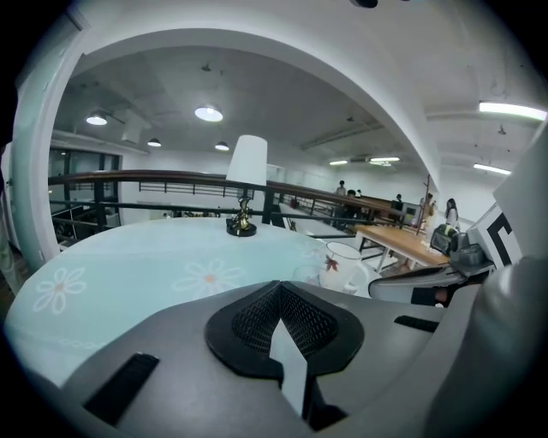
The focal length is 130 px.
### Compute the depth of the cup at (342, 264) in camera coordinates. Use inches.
8.5

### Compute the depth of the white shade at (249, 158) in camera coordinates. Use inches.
16.5

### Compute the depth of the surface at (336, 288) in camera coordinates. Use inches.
9.1

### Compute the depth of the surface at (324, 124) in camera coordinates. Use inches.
133.8

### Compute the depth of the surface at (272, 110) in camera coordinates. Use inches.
121.7

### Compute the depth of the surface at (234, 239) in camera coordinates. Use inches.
17.5

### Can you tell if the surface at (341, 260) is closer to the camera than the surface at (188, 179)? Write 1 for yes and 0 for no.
1

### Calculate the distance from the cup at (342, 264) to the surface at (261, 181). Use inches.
14.8

